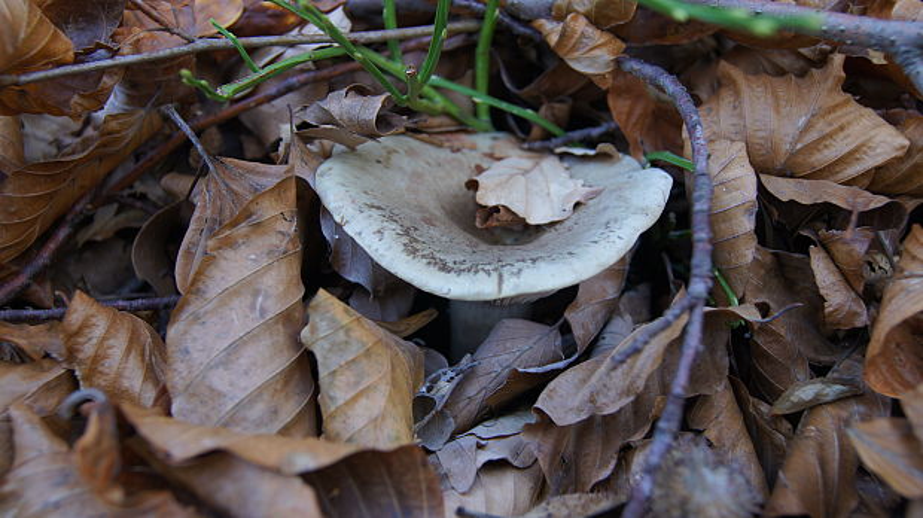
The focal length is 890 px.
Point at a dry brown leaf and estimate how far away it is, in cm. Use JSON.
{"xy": [244, 326], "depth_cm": 21.1}
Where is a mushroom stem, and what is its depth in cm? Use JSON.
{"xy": [478, 322], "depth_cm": 26.9}
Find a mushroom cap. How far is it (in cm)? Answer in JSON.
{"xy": [447, 234], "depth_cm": 24.5}
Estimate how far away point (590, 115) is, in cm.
30.5
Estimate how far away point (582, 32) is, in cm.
26.7
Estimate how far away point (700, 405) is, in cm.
22.3
